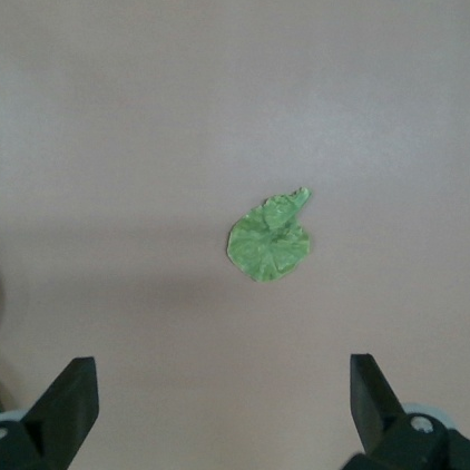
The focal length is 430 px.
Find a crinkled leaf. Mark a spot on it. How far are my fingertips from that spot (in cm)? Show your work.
Where the fingertips would meet: at (224, 361), depth ≈ 16.4 cm
Crinkled leaf: at (268, 242), depth ≈ 61.7 cm
Forward = object depth - fingertip depth = 61.7 - 16.4 = 45.3 cm
Right of the fingertips ≈ 3.3 cm
Down from the fingertips ≈ -0.6 cm
Distance = √(forward² + right² + down²) = √(45.3² + 3.3² + (-0.6)²) = 45.4 cm
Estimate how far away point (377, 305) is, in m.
0.62
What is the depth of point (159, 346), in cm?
63.6
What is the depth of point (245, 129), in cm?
60.8
